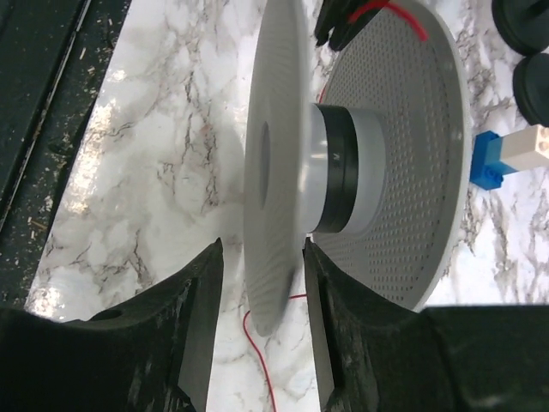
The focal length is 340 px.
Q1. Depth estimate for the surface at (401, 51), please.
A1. Approximately 16.9 centimetres.

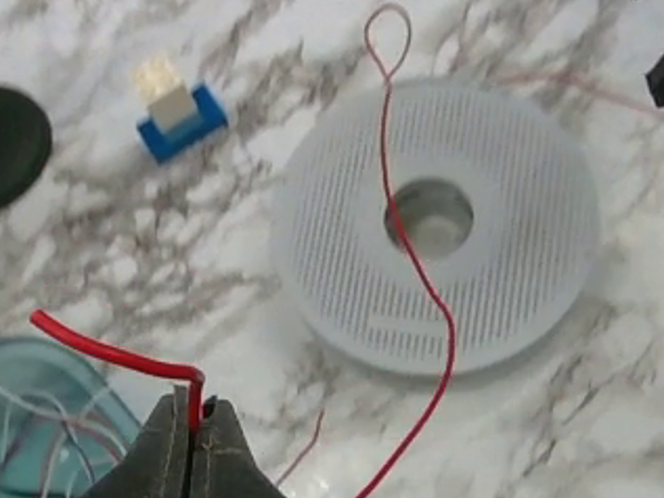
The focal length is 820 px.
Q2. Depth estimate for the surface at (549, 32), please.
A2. Approximately 63.5 centimetres.

